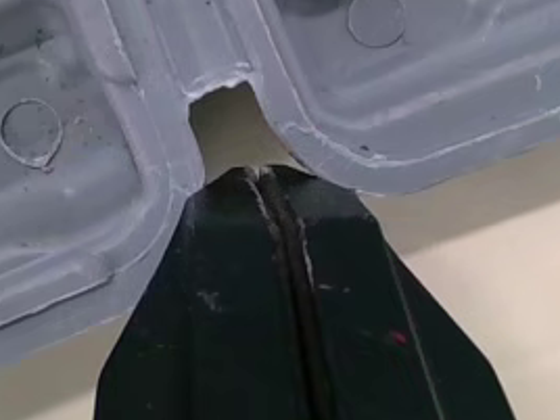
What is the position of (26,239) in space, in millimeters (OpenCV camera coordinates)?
(-32, 4, 101)

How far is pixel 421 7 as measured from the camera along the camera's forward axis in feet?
0.357

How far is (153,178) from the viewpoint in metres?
0.096

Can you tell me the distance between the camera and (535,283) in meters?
0.115

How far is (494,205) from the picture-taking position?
0.114 meters

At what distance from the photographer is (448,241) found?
0.113 metres

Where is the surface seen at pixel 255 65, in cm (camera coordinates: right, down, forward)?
(-0.3, -1.7, 9.5)

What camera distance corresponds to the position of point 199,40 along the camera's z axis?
0.094m

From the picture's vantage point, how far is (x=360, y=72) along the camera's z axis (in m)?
0.107

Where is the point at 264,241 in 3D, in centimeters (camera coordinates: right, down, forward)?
(-0.2, 0.3, 8.4)

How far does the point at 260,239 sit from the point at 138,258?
17 mm

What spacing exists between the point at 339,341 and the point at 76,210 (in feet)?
0.154

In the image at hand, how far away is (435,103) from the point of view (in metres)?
0.104

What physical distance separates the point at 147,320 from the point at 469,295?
0.186ft

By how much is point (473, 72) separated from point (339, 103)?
0.017 m

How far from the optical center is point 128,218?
9.7 cm

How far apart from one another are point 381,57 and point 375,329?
0.162ft

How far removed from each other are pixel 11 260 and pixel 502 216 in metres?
0.064
